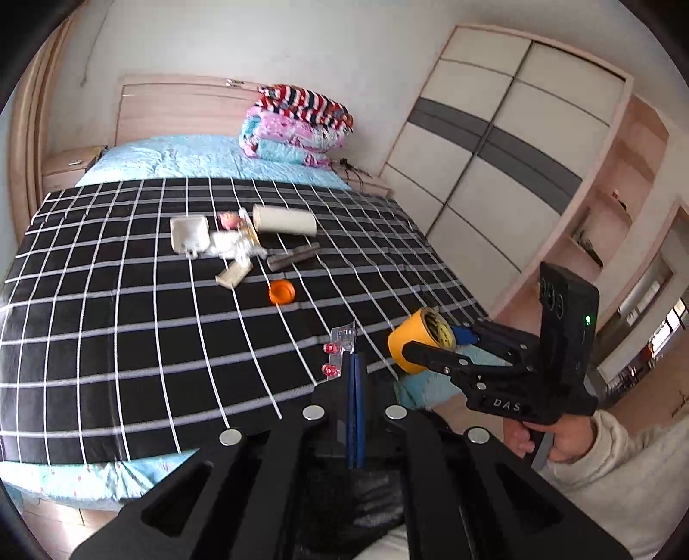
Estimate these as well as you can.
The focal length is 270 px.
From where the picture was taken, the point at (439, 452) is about 62 millimetres away.
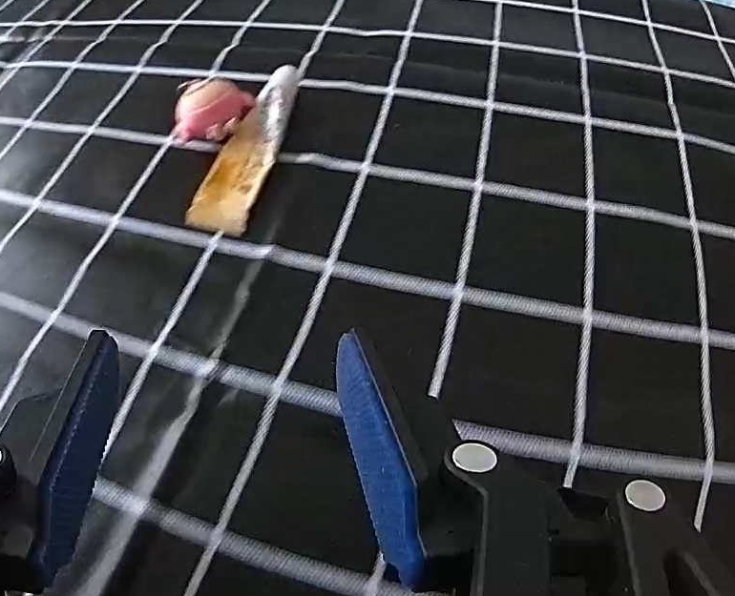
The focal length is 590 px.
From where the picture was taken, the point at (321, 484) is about 171 millimetres away.
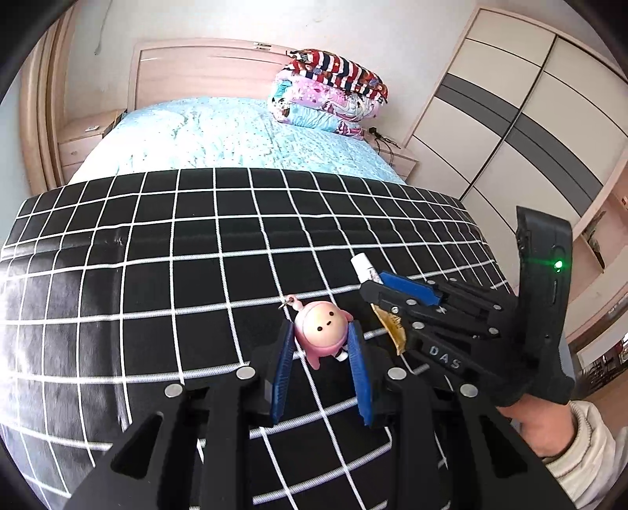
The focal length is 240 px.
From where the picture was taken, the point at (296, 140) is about 1077 millimetres away.
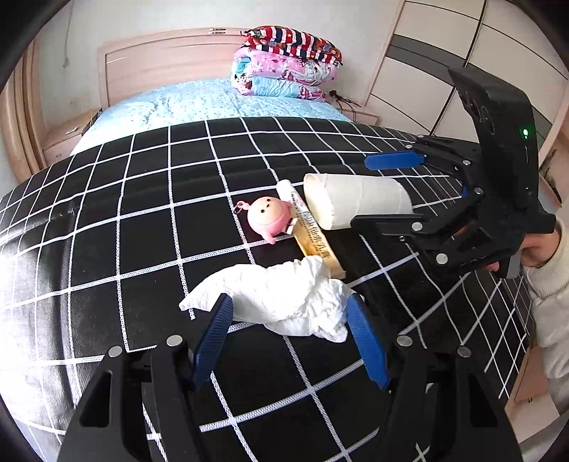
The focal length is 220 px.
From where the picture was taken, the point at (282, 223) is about 148 millimetres away.
